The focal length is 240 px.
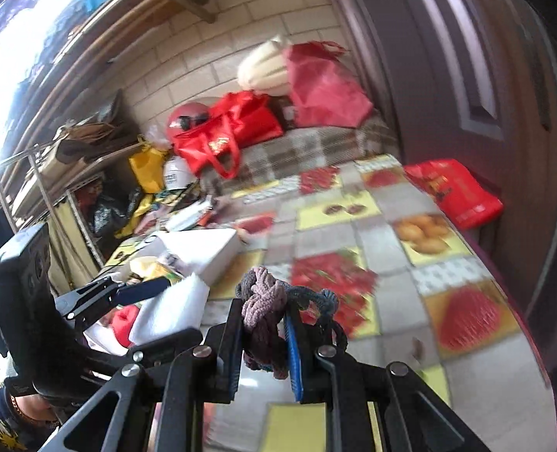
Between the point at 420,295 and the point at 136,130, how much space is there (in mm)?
1470

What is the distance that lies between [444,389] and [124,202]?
135.6 centimetres

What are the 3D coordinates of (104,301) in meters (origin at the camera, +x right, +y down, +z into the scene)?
(-0.150, 0.063, 0.159)

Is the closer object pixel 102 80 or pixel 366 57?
pixel 366 57

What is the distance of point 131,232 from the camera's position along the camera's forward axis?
3.769 feet

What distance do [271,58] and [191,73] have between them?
1.757 ft

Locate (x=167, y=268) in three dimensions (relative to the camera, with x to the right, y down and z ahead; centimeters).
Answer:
(-15.0, 5.7, 29.7)

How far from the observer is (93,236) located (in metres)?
1.01

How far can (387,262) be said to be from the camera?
0.933ft

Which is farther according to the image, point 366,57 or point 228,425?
point 366,57

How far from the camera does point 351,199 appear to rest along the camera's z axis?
1.573 ft

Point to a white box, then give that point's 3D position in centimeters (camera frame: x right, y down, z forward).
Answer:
(204, 249), at (-15.0, 4.7, 46.8)

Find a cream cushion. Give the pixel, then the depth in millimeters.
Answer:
(262,67), 730 millimeters

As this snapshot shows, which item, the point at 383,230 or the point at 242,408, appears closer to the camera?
the point at 242,408

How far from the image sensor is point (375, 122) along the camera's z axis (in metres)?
0.66

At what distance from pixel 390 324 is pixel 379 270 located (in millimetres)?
84

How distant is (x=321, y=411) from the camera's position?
0.15 metres

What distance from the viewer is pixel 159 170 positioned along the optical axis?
3.354 ft

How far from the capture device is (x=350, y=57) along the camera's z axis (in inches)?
31.80
